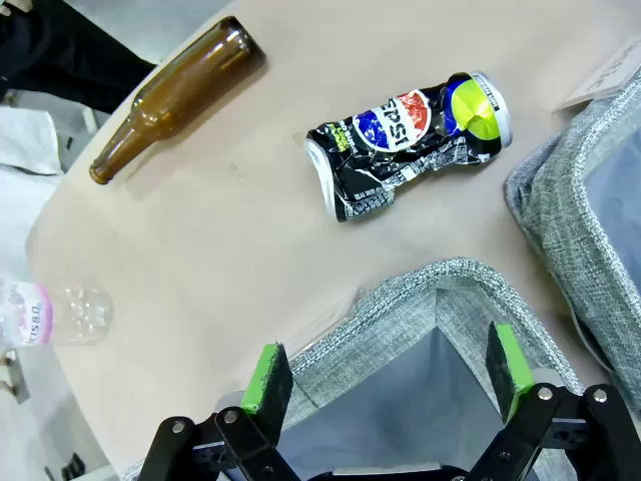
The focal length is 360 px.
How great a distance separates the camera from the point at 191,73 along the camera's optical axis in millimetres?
261

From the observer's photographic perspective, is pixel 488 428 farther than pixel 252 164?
No

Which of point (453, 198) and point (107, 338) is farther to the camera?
point (107, 338)

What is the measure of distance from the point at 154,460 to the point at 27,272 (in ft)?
1.601

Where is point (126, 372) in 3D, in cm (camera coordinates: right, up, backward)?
(-18.6, -12.1, -30.0)

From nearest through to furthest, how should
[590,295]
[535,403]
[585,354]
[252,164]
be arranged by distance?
[535,403], [590,295], [585,354], [252,164]

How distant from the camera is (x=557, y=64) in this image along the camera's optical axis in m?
0.217

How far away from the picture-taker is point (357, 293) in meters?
0.246

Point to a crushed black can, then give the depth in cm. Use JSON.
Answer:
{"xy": [411, 140], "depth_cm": 20.5}

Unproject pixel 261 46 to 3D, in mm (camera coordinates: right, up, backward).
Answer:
(-53, 179, -291)

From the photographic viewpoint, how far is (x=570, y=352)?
0.198 m

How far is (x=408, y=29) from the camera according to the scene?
254 mm

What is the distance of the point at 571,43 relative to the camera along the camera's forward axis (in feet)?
0.699

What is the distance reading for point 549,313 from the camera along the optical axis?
0.677ft

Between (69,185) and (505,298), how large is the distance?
438 millimetres

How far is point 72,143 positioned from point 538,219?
1.845 metres

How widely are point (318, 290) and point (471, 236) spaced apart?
111 mm

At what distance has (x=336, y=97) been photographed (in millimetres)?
265
